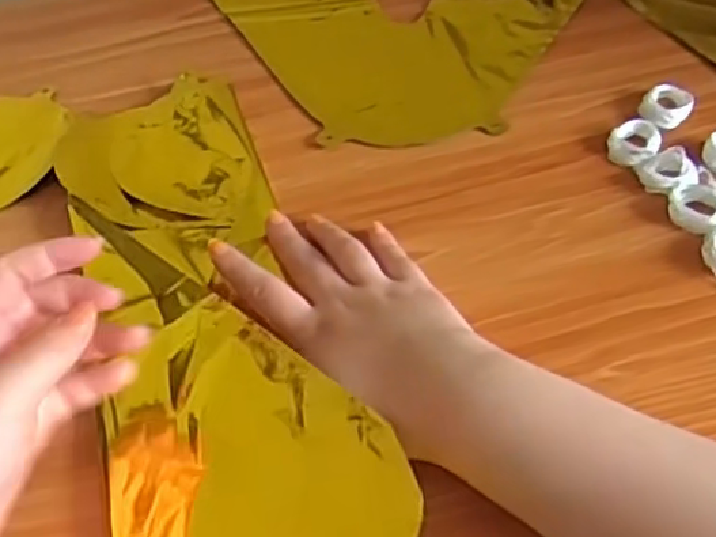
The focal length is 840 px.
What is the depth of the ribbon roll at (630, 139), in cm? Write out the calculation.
Edge pixels: (606, 142), (661, 142)
Physical size ≈ 3.4 cm
Size in the image = 661 - 606 = 55 px
Depth = focal length · physical size / size in the image = 840 · 3.4 / 55 = 51.9 cm
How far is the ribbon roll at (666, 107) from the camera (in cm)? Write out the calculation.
Edge pixels: (645, 93), (687, 117)
Physical size ≈ 3.0 cm
Size in the image = √((687 - 645)² + (117 - 93)²) = 48 px
Depth = focal length · physical size / size in the image = 840 · 3.0 / 48 = 52.5 cm
